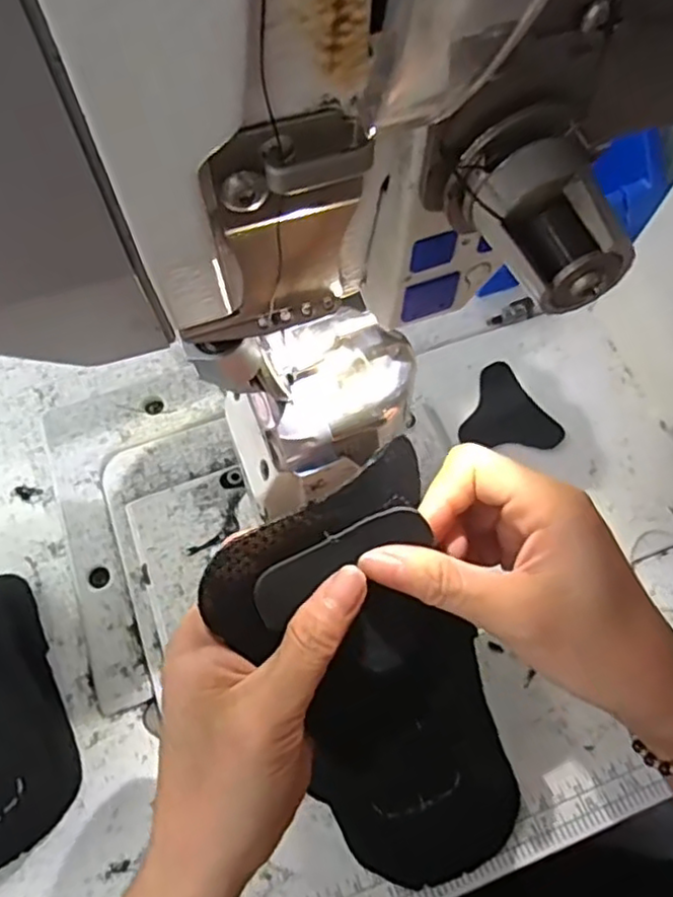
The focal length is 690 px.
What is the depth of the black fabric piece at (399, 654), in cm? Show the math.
Opposite edges: (293, 512), (501, 848)
Physical size: about 16.8 cm
Apparent size = sqrt((501 - 293)^2 + (848 - 512)^2) = 395 px
Distance from the camera = focal length * physical size / apparent size = 690 * 16.8 / 395 = 29.3 cm
